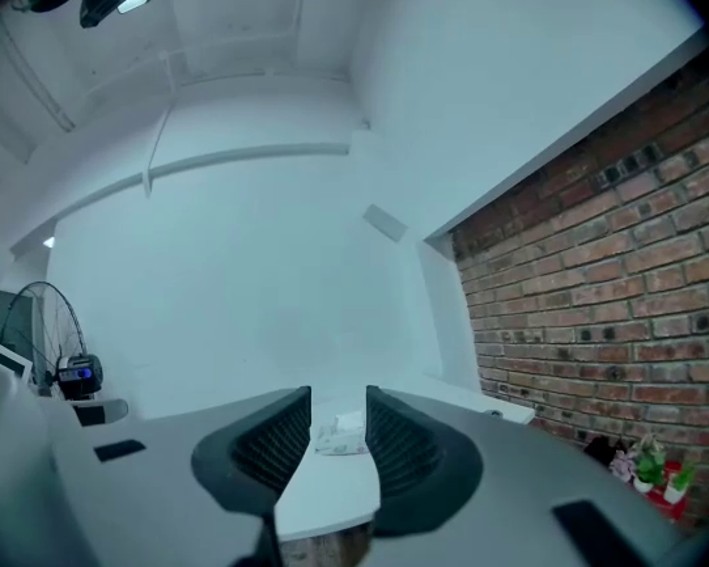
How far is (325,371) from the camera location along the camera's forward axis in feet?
2.659

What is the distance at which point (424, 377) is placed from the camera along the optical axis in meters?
0.860

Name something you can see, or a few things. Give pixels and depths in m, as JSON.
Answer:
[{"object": "pack", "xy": [343, 439], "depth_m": 0.424}]

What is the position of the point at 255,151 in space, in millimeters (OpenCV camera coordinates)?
(-542, -750, 919)

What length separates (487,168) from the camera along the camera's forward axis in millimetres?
531

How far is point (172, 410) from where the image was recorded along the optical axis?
57.1 cm

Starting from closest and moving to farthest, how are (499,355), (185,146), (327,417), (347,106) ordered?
(327,417)
(499,355)
(185,146)
(347,106)

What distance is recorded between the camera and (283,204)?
93.5 cm

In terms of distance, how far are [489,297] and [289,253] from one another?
90.8 centimetres

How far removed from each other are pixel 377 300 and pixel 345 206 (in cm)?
52.9

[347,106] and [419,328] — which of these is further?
[347,106]

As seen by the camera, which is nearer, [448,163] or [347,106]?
[448,163]

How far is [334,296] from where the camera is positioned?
899 mm

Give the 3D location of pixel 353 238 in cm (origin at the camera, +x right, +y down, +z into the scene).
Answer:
(-0.2, -22.7, 99.6)

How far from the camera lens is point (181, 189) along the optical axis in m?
0.793

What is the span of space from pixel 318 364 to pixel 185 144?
4.704 ft

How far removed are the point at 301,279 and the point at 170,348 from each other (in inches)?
26.88

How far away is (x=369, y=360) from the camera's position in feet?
2.864
